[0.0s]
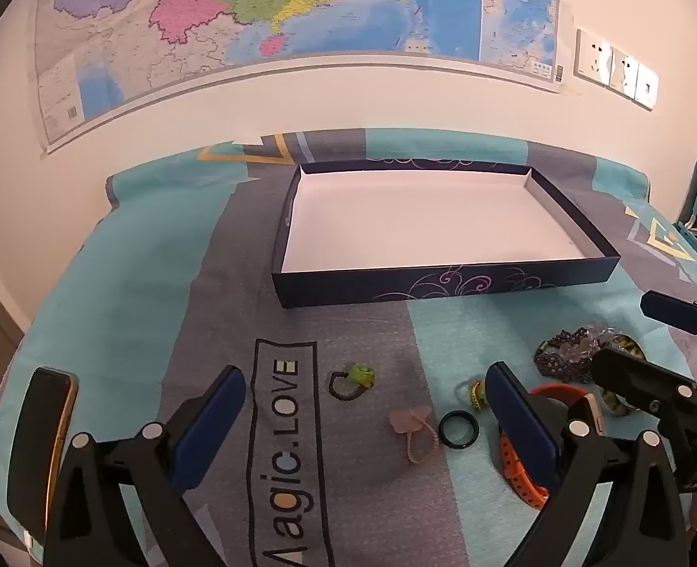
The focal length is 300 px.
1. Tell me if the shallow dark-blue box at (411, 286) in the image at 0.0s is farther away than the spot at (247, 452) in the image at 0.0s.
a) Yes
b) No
a) Yes
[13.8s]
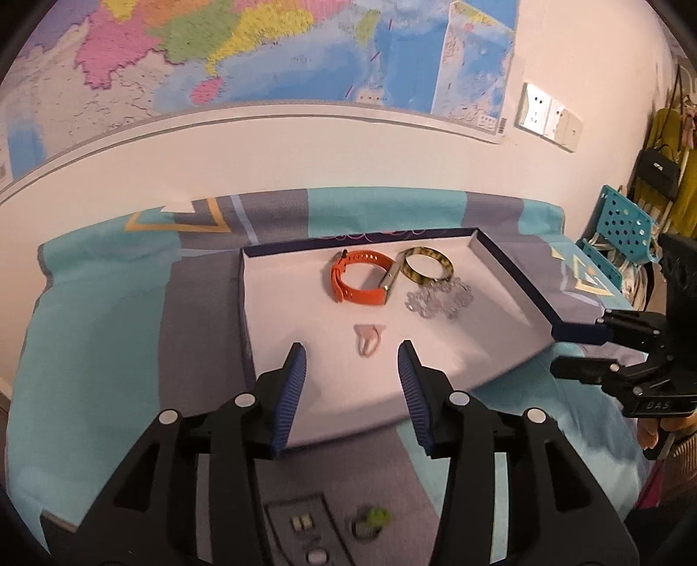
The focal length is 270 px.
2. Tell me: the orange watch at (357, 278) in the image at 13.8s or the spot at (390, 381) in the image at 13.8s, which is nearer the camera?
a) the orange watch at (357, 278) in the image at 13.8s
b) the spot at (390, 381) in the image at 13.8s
b) the spot at (390, 381) in the image at 13.8s
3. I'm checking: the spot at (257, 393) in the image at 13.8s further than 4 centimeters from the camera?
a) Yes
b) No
a) Yes
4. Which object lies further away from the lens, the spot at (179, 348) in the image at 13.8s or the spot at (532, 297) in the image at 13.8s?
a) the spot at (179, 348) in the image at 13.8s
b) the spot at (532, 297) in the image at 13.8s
b) the spot at (532, 297) in the image at 13.8s
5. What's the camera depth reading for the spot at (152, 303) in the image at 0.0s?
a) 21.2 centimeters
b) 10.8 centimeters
a) 21.2 centimeters
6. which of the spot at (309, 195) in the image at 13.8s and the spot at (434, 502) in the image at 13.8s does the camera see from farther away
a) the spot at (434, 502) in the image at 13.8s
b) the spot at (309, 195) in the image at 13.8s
b) the spot at (309, 195) in the image at 13.8s
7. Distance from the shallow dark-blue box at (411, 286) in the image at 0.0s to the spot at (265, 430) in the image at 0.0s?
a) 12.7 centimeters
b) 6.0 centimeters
a) 12.7 centimeters
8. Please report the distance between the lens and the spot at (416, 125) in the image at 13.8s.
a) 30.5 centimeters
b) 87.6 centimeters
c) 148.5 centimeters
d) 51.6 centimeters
a) 30.5 centimeters
